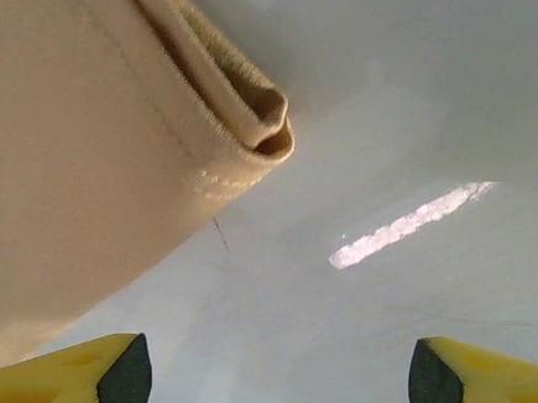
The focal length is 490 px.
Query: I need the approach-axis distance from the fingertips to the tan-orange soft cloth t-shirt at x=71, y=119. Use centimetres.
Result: 5.2 cm
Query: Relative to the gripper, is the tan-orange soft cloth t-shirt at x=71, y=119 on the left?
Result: Yep
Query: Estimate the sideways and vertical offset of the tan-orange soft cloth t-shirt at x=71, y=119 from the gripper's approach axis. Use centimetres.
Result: Left: 5.5 cm, then up: 3.0 cm
